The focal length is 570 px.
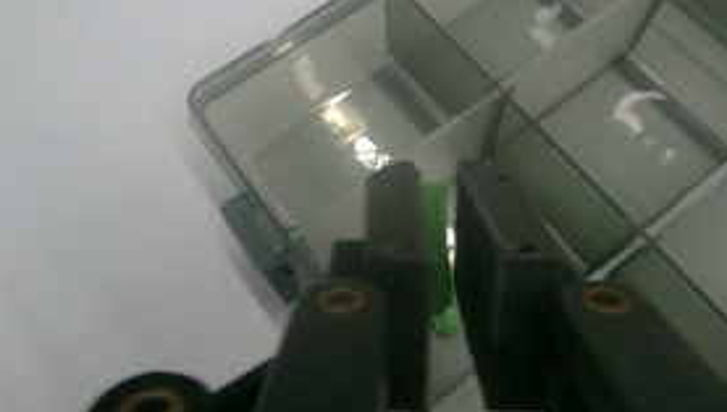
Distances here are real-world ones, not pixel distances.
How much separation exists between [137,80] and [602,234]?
159 millimetres

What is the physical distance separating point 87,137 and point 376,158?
9.8cm

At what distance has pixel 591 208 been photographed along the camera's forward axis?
135mm

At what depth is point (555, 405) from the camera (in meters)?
0.07

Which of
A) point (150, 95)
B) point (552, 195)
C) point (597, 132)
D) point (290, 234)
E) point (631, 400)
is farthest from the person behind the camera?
point (150, 95)

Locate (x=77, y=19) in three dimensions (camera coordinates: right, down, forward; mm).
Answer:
(-105, -69, 210)

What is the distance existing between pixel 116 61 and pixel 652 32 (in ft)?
0.61

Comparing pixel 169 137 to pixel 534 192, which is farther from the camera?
pixel 169 137

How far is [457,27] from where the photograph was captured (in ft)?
0.64

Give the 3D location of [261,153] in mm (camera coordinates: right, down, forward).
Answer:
(-32, -17, 183)

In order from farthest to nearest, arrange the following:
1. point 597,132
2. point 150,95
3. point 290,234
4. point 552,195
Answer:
point 150,95
point 597,132
point 552,195
point 290,234

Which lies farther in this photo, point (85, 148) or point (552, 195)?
point (85, 148)

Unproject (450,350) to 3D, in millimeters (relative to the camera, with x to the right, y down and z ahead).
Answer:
(24, 40, 158)

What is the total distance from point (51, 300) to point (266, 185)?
0.239 feet

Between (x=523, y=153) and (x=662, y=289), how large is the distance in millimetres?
47

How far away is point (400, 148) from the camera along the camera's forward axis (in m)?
0.18

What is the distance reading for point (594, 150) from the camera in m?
0.17

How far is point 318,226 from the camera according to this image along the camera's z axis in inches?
5.17

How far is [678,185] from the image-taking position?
0.552 ft

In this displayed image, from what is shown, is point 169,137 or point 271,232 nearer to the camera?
point 271,232

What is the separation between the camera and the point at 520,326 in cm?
7.4

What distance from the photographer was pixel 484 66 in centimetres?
18.9

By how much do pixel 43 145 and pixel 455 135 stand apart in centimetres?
14.0
